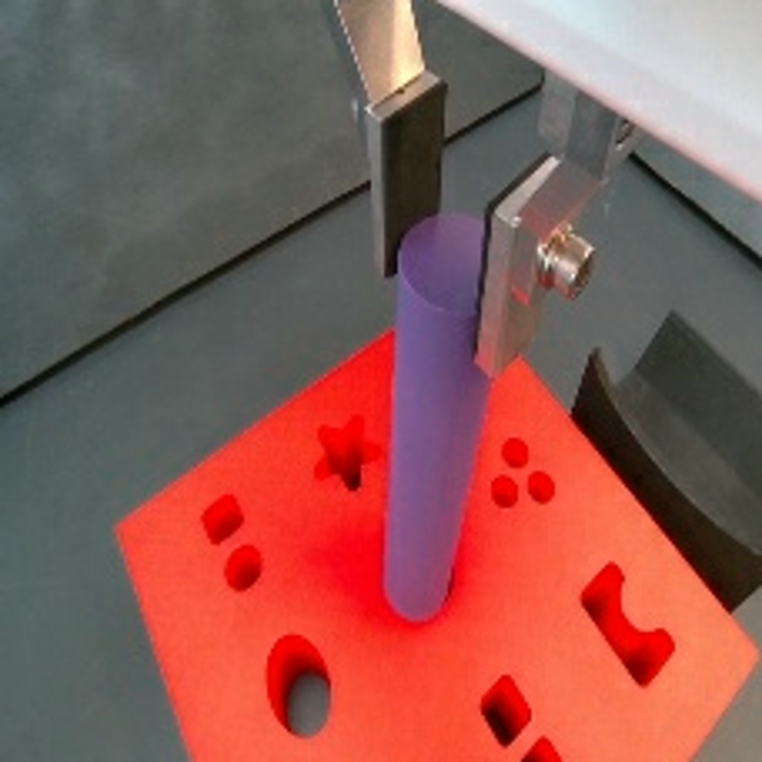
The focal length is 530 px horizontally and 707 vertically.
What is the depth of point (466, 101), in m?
0.497
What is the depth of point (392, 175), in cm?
14.0
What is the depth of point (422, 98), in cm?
13.7
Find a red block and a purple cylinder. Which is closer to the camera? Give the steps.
Red block: at (576, 663), depth ≈ 24.0 cm
Purple cylinder: at (439, 386), depth ≈ 15.1 cm
Depths: 15.1 < 24.0
Closer: purple cylinder
